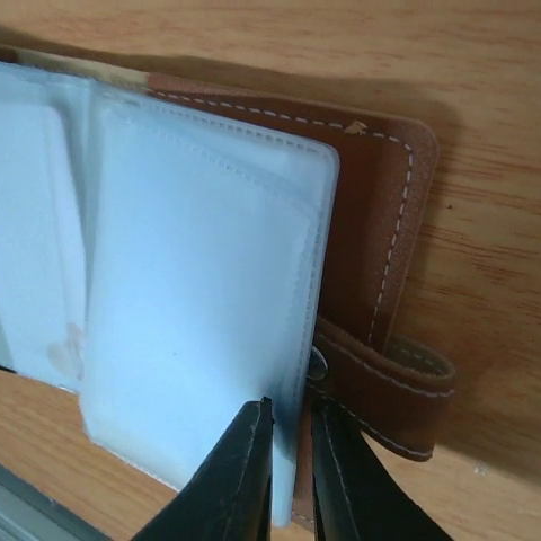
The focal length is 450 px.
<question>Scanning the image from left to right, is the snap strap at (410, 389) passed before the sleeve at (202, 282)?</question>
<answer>no</answer>
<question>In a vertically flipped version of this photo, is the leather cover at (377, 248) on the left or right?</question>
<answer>right</answer>
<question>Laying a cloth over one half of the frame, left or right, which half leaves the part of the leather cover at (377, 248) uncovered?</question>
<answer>left</answer>
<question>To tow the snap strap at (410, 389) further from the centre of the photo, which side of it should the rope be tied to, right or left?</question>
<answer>right</answer>
